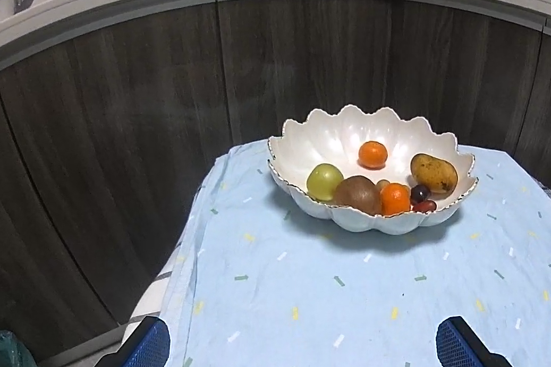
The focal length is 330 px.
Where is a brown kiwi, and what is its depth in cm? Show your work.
Location: (358, 195)
Edge pixels: (336, 187), (380, 200)
Apparent size = √((380 − 336)² + (200 − 187)²) = 46 px
Physical size ≈ 5.2 cm
Depth = focal length × physical size / apparent size = 330 × 5.2 / 46 = 37.3 cm
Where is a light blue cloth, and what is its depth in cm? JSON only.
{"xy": [359, 317], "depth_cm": 30.0}
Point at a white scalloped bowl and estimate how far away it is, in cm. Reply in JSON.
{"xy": [338, 136], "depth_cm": 51.1}
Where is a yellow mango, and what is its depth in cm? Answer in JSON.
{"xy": [434, 172], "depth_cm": 40.1}
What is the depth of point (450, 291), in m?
0.32
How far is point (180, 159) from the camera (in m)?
0.58
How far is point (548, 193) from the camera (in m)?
0.45
